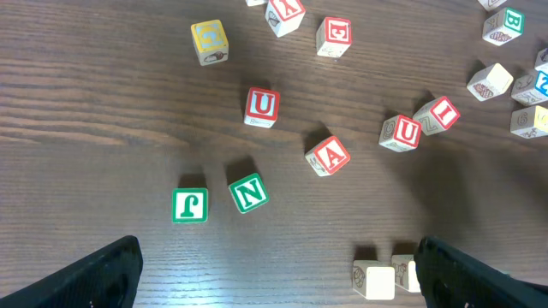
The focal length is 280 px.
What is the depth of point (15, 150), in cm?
25.1
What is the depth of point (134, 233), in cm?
26.1
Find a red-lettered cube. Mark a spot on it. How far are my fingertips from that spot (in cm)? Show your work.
Where the fingertips would meet: at (273, 252), depth ≈ 9.5 cm
Red-lettered cube: at (328, 156), depth ≈ 27.8 cm
Forward = object depth - fingertip depth = 27.8 - 9.5 = 18.3 cm
Right of the fingertips ≈ 5.3 cm
Down from the fingertips ≈ -3.1 cm
Distance = sqrt(forward^2 + right^2 + down^2) = sqrt(18.3^2 + 5.3^2 + (-3.1)^2) = 19.3 cm
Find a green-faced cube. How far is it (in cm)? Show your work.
Pixel: (248, 191)
Edges: (242, 179), (256, 207)
Size in the image = sqrt((256 - 242)^2 + (207 - 179)^2) = 31 px
Physical size ≈ 2.8 cm
Distance = focal length * physical size / size in the image = 280 * 2.8 / 31 = 25.3 cm
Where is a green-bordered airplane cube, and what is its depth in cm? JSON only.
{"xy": [505, 24], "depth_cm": 35.2}
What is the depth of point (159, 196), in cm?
27.0
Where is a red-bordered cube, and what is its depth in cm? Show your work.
Pixel: (400, 133)
Edges: (383, 128), (418, 140)
Size in the image = sqrt((418 - 383)^2 + (140 - 128)^2) = 37 px
Physical size ≈ 3.9 cm
Distance = focal length * physical size / size in the image = 280 * 3.9 / 37 = 29.5 cm
